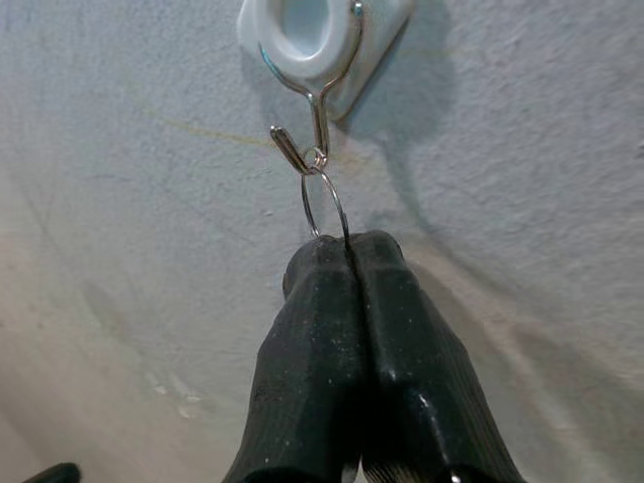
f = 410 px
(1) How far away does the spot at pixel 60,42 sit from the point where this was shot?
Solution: 17.6cm
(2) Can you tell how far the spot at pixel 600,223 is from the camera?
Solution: 9.3cm
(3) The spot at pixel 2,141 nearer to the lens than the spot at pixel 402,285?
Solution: no
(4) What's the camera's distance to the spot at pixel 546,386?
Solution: 12.2cm
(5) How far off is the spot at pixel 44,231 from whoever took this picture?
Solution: 29.2cm
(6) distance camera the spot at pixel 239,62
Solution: 12.8cm
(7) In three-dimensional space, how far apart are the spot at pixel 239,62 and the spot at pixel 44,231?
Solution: 24.4cm
